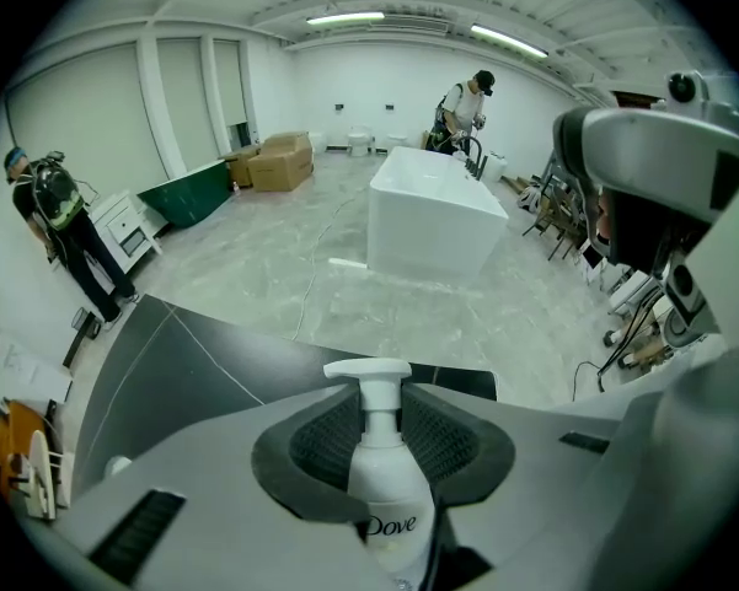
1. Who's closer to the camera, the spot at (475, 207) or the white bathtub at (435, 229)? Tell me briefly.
The spot at (475, 207) is closer to the camera.
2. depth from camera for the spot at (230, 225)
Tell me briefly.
About 1.79 m.
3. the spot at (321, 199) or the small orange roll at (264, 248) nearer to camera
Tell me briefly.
I don't see a small orange roll.
